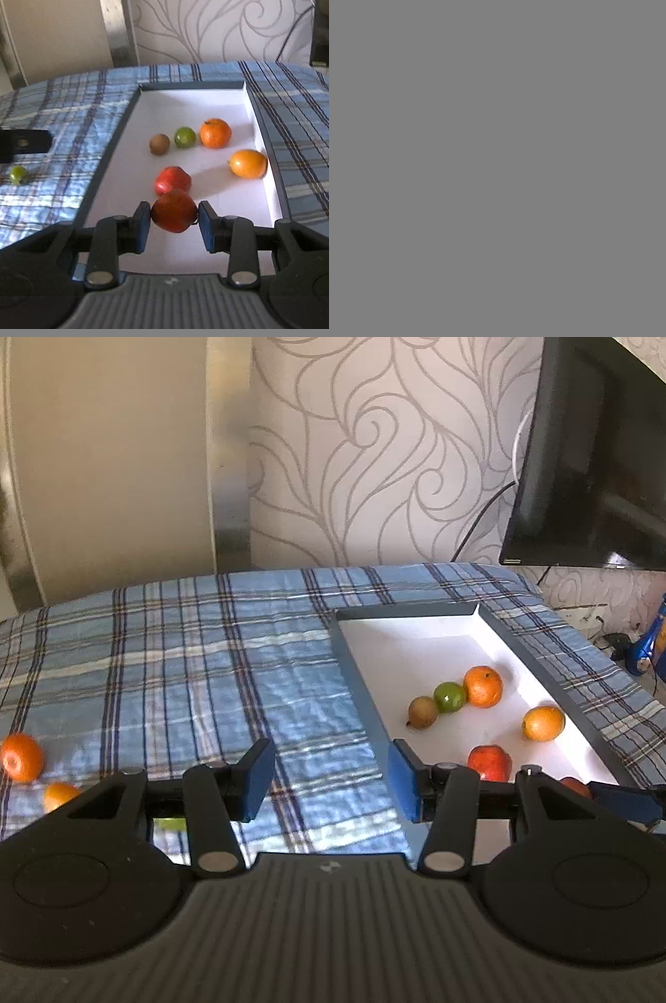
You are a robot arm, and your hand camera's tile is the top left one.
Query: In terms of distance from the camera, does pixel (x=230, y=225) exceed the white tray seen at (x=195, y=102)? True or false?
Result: false
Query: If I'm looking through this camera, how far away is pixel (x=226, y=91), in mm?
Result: 360mm
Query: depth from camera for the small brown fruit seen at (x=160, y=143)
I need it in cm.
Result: 28.8cm
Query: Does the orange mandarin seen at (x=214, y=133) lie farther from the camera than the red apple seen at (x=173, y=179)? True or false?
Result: true
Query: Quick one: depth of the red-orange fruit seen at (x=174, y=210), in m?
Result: 0.131m
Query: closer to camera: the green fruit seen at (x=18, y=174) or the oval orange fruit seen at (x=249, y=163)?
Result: the oval orange fruit
